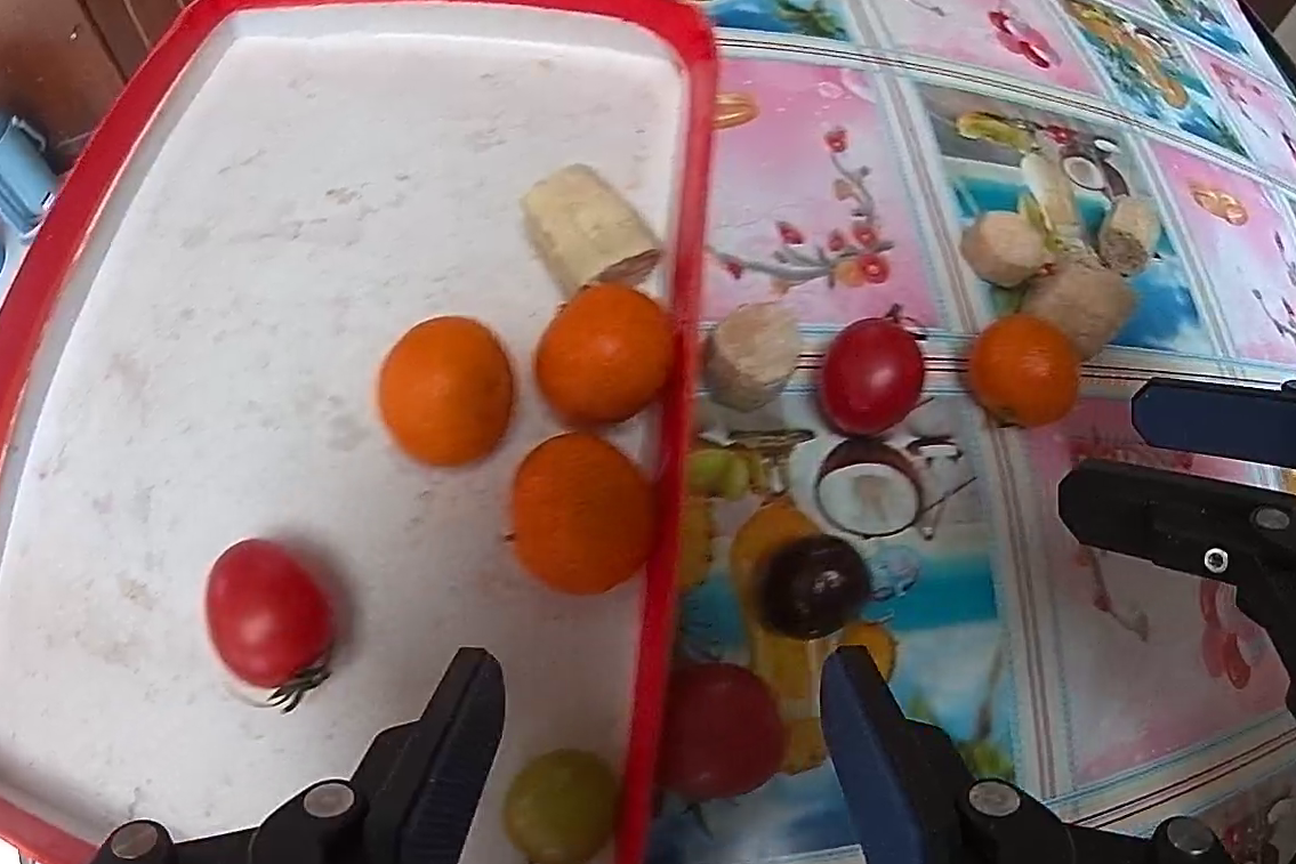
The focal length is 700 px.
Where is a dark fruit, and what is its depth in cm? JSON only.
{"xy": [812, 588], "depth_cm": 16.1}
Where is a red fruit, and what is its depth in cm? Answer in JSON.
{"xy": [876, 361], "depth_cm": 17.9}
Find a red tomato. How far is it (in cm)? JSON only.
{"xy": [267, 608], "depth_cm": 13.3}
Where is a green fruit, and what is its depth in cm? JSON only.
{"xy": [565, 799], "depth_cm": 13.8}
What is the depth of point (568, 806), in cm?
13.8
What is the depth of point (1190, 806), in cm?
16.7
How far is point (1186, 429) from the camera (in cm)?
14.3
